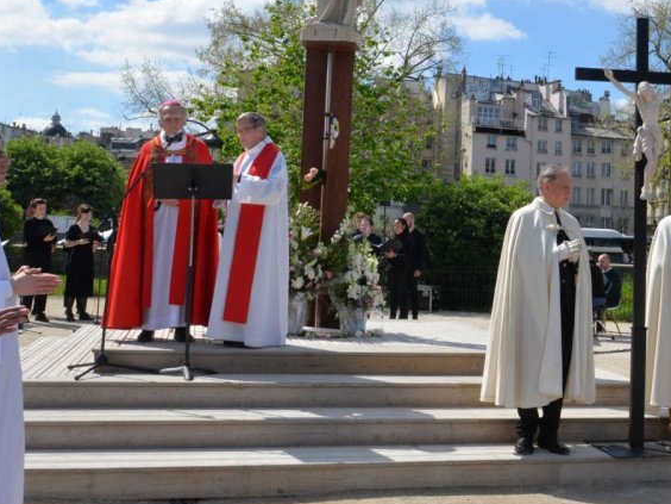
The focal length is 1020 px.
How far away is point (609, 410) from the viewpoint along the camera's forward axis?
8.97m

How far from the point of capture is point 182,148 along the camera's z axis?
980 cm

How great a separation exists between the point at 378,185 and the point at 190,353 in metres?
22.9

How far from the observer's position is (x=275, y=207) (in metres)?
9.62

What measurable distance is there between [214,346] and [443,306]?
16079 mm

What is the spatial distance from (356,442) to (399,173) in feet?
78.7

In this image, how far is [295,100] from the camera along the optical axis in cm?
3131

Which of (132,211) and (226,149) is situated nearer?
(132,211)

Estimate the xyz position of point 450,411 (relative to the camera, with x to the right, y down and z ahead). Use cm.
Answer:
(98, 136, 866)

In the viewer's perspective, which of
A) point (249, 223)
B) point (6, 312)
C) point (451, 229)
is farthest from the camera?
point (451, 229)

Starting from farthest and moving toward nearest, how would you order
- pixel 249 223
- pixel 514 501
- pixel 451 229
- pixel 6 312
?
pixel 451 229
pixel 249 223
pixel 514 501
pixel 6 312

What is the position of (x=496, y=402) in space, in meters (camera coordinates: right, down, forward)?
(1.24, 1.16, 7.80)

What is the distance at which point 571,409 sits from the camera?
8934 mm

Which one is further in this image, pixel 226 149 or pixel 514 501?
pixel 226 149

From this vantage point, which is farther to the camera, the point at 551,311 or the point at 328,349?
the point at 328,349

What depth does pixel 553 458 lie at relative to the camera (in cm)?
768

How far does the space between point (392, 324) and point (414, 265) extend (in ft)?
15.9

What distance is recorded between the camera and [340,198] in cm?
1131

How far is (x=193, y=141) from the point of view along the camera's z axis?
9.92 m

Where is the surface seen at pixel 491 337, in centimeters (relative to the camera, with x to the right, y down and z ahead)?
(124, 68, 800)

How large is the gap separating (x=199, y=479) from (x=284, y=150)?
2409 cm

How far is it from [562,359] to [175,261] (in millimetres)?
3873

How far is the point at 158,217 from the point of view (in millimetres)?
9893
